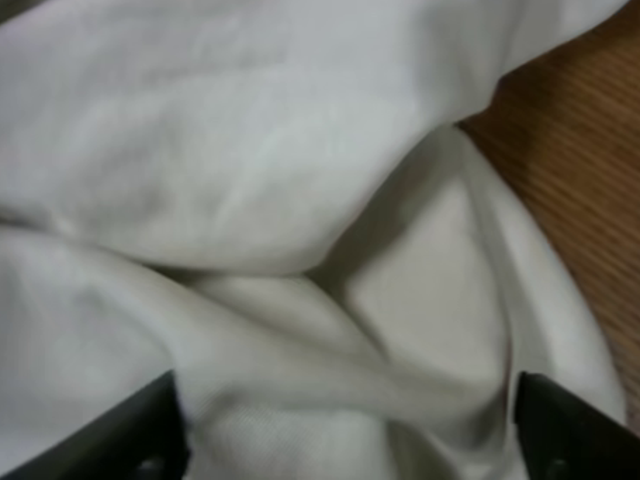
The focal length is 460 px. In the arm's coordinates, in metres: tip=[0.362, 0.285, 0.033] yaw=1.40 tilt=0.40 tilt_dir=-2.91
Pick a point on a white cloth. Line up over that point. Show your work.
White cloth: pixel (180, 118)
Going straight down, the gripper lands at: (361, 392)
Gap right in the image ≈ -0.040 m
Gap up in the image ≈ 0.057 m
Image right, in the arm's axes = (cos(yaw), sin(yaw)) = (cos(1.40), sin(1.40)) = (0.170, 0.985)
Image up, in the arm's axes = (-sin(yaw), cos(yaw)) = (-0.985, 0.170)
Move = gap right * image right + gap up * image up = -0.040 * (0.170, 0.985) + 0.057 * (-0.985, 0.170) = (-0.063, -0.030) m
Goal = tip + move = (0.362, 0.285) + (-0.063, -0.030) = (0.299, 0.255) m
Distance to move = sqrt((-0.063)^2 + (-0.030)^2) = 0.070 m
Lined up before moving (within 0.02 m)? 0.070 >= 0.02, so no
